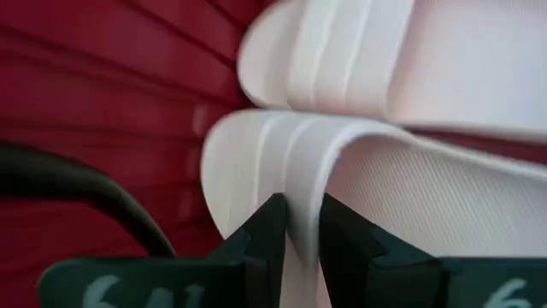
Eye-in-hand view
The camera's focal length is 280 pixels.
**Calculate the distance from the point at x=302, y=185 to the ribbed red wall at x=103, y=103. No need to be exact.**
11 cm

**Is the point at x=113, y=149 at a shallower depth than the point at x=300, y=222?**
No

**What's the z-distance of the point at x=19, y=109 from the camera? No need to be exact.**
11 cm

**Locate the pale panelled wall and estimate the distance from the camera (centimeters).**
No pale panelled wall in view, so I can't say.

